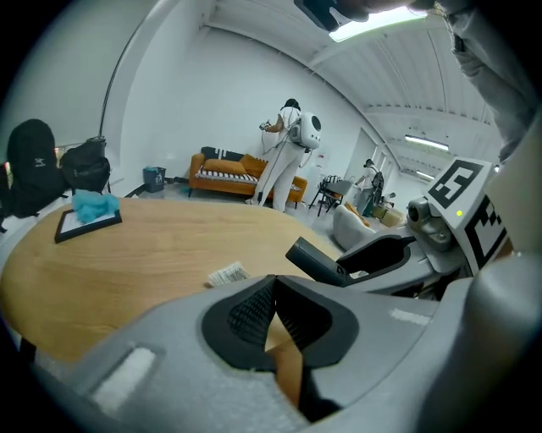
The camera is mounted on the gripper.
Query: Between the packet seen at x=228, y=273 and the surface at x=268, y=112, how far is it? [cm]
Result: 246 cm.
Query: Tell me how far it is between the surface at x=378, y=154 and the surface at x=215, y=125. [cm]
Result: 496 cm.
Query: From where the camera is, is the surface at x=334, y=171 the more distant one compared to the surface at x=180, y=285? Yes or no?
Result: Yes.
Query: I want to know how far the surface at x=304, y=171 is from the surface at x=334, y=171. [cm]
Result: 99 cm.
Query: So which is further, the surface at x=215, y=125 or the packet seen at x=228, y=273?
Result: The surface at x=215, y=125.
